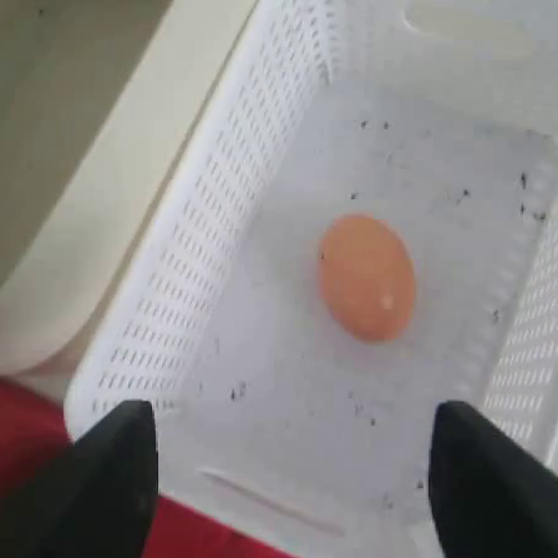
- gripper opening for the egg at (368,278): 1.7 inches
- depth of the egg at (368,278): 11.1 inches
